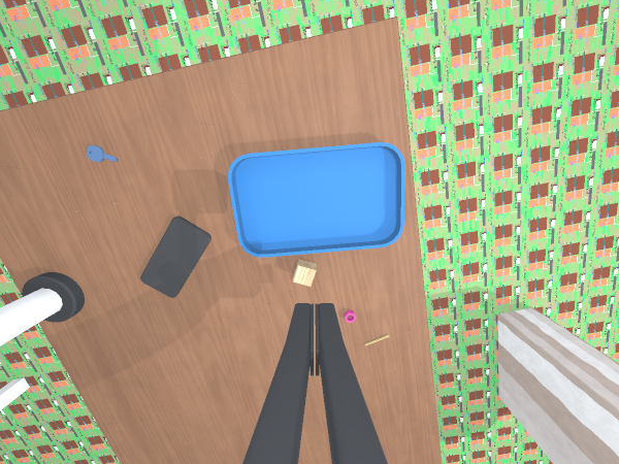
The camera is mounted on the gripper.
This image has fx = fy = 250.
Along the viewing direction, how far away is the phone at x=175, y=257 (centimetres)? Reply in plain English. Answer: From the lens, the phone at x=175, y=257 is about 43.9 cm away.
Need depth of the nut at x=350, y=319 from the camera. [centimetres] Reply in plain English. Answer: The range from the camera to the nut at x=350, y=319 is 47.3 cm.
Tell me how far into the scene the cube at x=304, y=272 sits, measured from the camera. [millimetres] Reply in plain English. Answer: The range from the camera to the cube at x=304, y=272 is 420 mm.
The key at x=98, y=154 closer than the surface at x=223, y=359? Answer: Yep
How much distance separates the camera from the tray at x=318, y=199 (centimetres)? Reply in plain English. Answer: In this image, the depth of the tray at x=318, y=199 is roughly 41.6 cm.
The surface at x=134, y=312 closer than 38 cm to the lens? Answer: Nope
